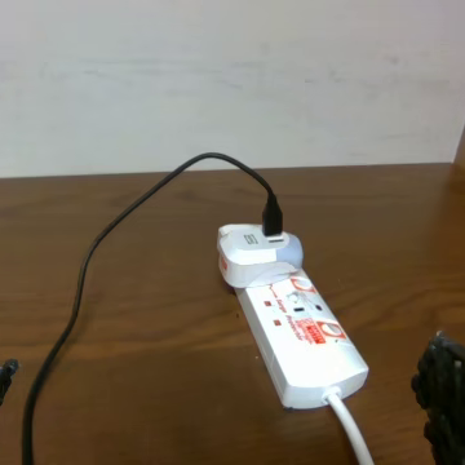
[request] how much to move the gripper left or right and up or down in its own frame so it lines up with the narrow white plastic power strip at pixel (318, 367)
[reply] Right by 8.2 cm / down by 13.2 cm.
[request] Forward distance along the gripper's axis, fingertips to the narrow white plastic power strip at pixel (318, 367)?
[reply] Around 15.0 cm.
